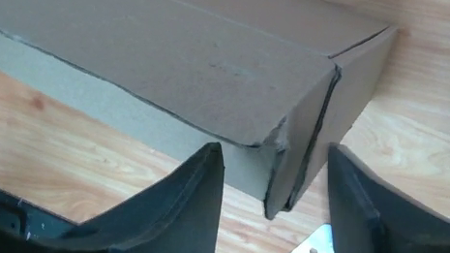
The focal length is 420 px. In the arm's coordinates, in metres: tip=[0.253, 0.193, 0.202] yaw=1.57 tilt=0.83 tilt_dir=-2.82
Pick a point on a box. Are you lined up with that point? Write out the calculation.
Box: at (199, 57)
Going straight down, the gripper lands at: (257, 154)
Offset right in the picture: about -0.022 m
Offset up in the picture: about 0.034 m
Picture right, in the arm's axes = (cos(yaw), sin(yaw)) = (cos(1.57), sin(1.57)) = (0.001, 1.000)
Picture up, in the arm's axes = (-sin(yaw), cos(yaw)) = (-1.000, 0.001)
Move = offset right * picture right + offset up * picture up = -0.022 * (0.001, 1.000) + 0.034 * (-1.000, 0.001) = (-0.034, -0.022) m
Target = tip + move = (0.253, 0.193) + (-0.034, -0.022) = (0.219, 0.171) m
Distance to move = sqrt((-0.034)^2 + (-0.022)^2) = 0.040 m
Lined up (within 0.02 m)? 0.040 >= 0.02, so no
